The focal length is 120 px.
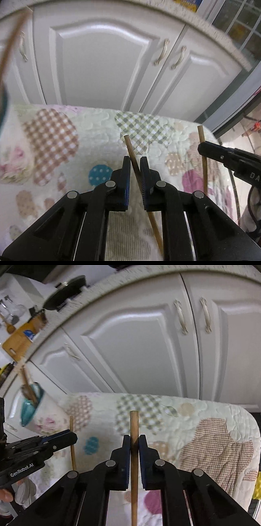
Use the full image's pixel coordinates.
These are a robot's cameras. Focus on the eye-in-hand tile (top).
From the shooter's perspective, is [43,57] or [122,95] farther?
[122,95]

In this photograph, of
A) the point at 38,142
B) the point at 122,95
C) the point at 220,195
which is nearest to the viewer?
the point at 38,142

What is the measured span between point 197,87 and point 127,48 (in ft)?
1.25

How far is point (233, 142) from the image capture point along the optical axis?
117.3cm

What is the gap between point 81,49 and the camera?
0.29 metres

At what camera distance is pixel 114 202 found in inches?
2.61

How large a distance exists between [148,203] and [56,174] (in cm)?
15.8

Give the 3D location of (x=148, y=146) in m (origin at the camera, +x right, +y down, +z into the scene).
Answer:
(0.033, 0.030, 0.228)

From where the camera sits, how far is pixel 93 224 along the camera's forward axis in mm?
46

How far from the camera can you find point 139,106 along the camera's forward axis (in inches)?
22.47

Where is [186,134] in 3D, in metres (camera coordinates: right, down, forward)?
(0.133, 0.009, 0.271)

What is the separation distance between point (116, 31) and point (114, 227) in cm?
43.2

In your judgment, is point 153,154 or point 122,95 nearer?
point 153,154

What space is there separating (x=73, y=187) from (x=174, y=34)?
1.487ft

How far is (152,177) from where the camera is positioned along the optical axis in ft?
0.28

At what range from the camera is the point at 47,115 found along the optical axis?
20.0cm

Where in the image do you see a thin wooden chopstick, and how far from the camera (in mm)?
[131, 149], 151 mm

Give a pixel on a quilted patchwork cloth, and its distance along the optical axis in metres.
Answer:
(59, 132), 0.193 metres

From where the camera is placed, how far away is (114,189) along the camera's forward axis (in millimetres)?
75
